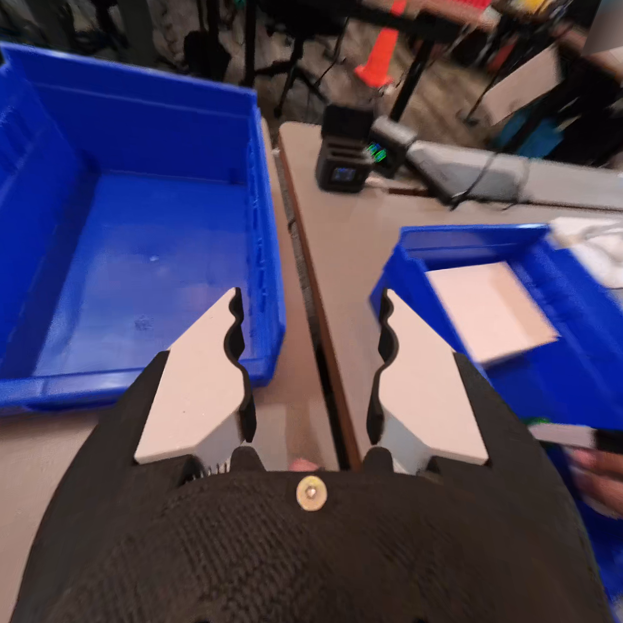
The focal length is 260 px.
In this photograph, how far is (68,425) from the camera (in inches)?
7.33

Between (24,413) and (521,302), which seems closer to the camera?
(24,413)

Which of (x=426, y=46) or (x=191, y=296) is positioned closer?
(x=191, y=296)

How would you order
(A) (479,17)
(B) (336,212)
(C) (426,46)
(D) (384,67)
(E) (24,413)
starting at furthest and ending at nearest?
(D) (384,67) > (C) (426,46) > (A) (479,17) > (B) (336,212) > (E) (24,413)

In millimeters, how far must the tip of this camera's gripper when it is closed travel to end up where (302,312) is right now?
128

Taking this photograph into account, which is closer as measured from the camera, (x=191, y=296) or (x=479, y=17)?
(x=191, y=296)

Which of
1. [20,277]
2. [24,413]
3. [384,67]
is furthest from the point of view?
[384,67]

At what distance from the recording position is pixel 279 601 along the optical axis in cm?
3.8

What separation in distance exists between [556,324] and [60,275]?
1.672ft

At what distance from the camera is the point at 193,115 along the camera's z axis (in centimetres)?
28.0

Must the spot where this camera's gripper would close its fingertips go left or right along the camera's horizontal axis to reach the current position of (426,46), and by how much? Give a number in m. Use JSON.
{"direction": "right", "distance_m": 0.676}

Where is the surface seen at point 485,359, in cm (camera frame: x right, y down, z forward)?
(16.1, 4.4, 24.2)

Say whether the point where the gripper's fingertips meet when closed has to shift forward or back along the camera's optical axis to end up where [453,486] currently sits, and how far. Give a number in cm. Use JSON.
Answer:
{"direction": "back", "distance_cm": 9.9}

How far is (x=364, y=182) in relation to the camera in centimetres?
39.9

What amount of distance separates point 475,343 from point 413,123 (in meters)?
2.823

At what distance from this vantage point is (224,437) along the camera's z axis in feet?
0.220

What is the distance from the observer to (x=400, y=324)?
10.2 cm

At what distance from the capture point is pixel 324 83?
2325 millimetres

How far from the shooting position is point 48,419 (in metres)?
0.185

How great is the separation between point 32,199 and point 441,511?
359mm

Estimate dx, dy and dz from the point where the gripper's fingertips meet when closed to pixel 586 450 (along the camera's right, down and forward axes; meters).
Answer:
(0.213, 0.123, 0.050)

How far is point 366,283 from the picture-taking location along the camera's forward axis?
32.5cm

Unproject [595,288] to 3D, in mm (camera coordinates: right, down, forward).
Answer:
(290, -23, 266)

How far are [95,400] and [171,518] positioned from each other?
6.79 inches

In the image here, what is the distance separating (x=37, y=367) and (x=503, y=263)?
0.465 meters

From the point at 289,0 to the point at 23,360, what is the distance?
84.54 inches

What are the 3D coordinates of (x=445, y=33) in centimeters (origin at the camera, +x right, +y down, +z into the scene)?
(66.2, -136.9, 128.9)
